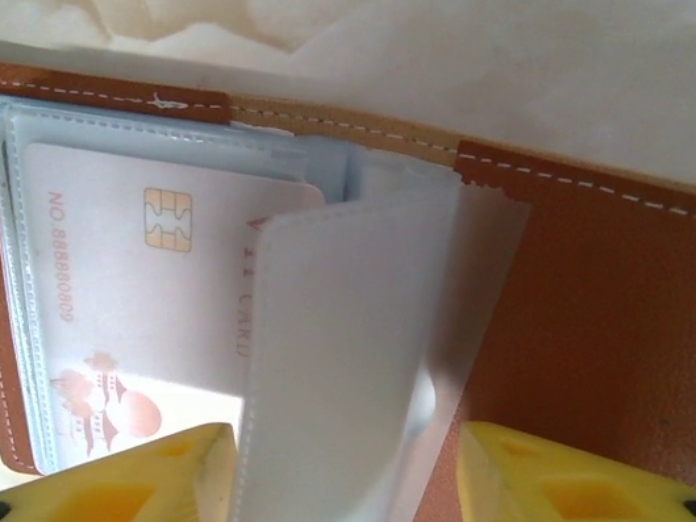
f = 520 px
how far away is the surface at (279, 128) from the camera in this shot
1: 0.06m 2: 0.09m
2
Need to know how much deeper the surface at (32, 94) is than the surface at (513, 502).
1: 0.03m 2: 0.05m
1
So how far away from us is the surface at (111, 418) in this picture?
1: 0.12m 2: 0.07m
1
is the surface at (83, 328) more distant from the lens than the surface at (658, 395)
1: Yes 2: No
1
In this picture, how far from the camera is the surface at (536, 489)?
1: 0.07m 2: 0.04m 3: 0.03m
1
